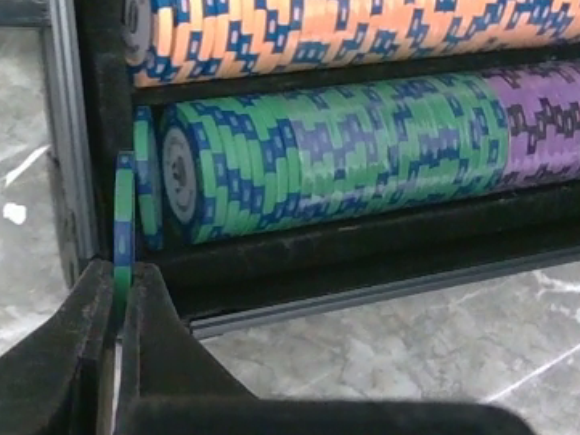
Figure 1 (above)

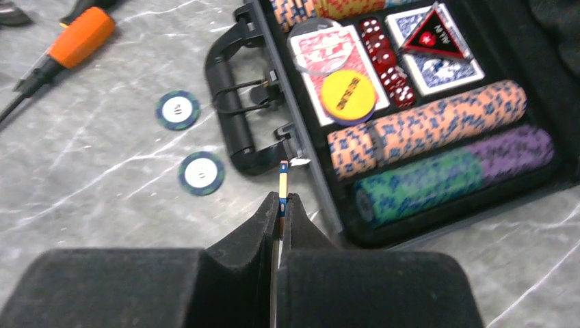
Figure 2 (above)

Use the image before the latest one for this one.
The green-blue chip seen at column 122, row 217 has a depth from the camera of 139 mm.
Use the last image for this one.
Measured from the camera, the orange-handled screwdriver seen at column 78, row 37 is 270 mm away.
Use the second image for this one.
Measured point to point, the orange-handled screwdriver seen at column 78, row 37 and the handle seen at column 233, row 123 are 168 mm apart.
